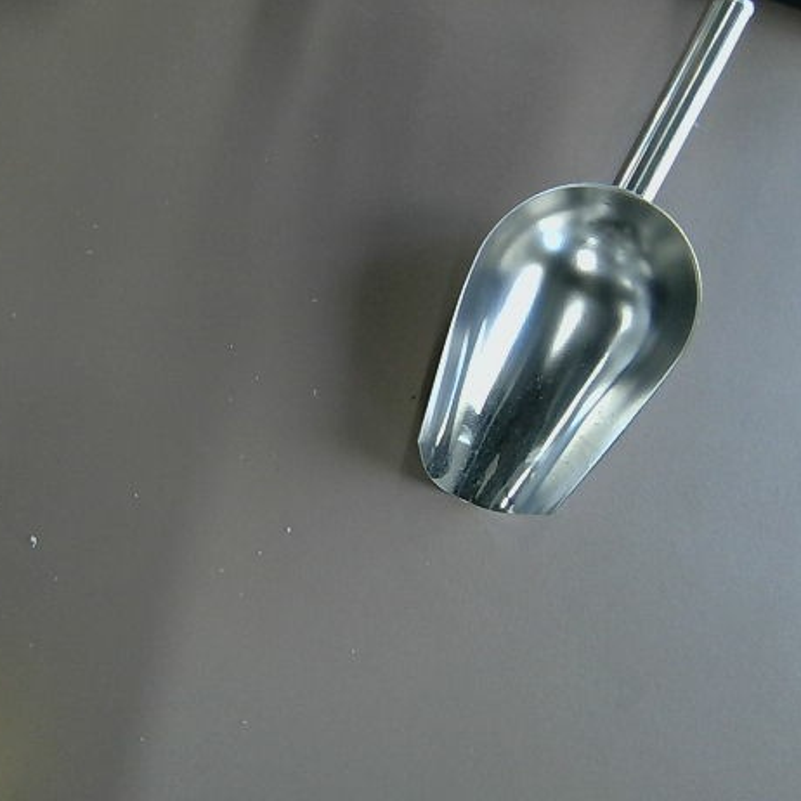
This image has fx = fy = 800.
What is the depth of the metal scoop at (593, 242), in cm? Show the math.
Real size ≈ 8.2 cm
Edges: (513, 209), (698, 287)
Size in the image = √((698 − 513)² + (287 − 209)²) = 201 px
Depth = focal length × real size / size in the image = 800 × 8.2 / 201 = 32.6 cm
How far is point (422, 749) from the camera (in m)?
0.359
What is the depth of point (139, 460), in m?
0.361
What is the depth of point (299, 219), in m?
0.371
